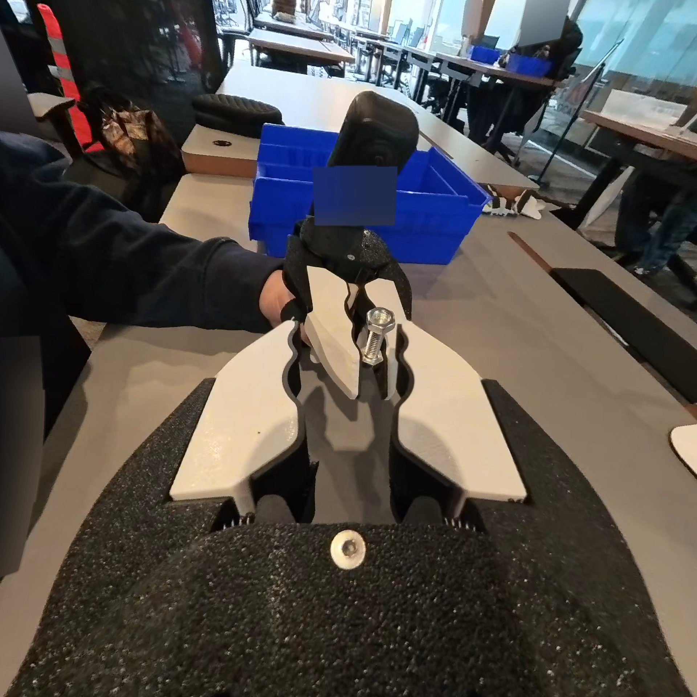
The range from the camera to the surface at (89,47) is 0.906 m.
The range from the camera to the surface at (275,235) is 0.361 m.
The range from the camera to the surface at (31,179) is 0.233 m.
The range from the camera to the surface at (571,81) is 3.889 m.
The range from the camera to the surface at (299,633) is 0.040 m.
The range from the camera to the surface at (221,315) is 0.275 m.
